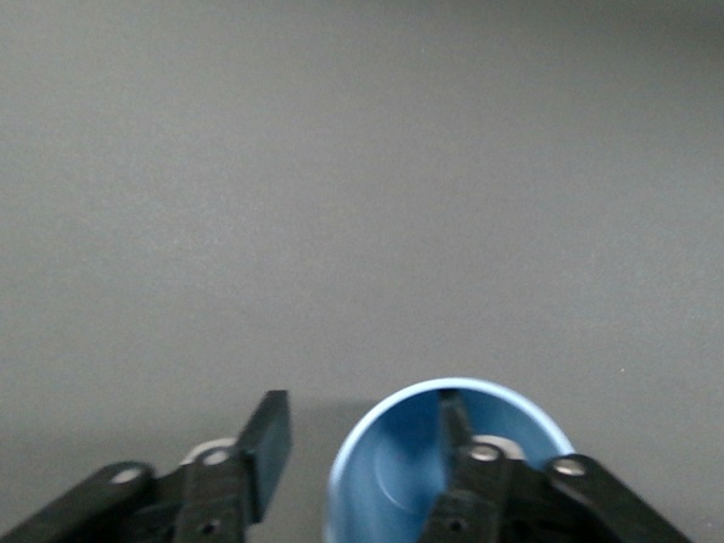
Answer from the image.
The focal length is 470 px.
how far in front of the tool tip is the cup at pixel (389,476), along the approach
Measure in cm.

About 3.2 cm

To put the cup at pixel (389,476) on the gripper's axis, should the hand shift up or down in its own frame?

Down

